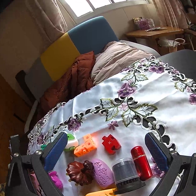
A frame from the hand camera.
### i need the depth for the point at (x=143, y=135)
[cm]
It's about 17.2 centimetres away.

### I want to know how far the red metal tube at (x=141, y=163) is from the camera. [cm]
The red metal tube at (x=141, y=163) sits about 11.9 centimetres away.

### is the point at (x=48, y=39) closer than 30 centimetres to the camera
no

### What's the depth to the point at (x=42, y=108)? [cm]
Maybe 68.9 centimetres.

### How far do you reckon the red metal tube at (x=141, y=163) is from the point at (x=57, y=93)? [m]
That's roughly 0.700 metres.

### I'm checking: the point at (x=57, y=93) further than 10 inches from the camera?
yes

